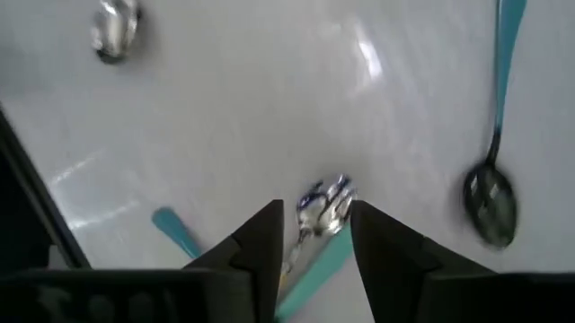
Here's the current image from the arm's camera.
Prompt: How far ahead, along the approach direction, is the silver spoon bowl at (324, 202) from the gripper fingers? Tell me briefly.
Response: About 12.3 cm.

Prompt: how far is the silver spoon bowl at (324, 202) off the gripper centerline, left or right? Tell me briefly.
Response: Roughly 1.8 cm right for the silver spoon bowl at (324, 202).

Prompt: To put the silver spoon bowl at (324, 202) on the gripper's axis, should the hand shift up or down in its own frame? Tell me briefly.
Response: You'd move down.

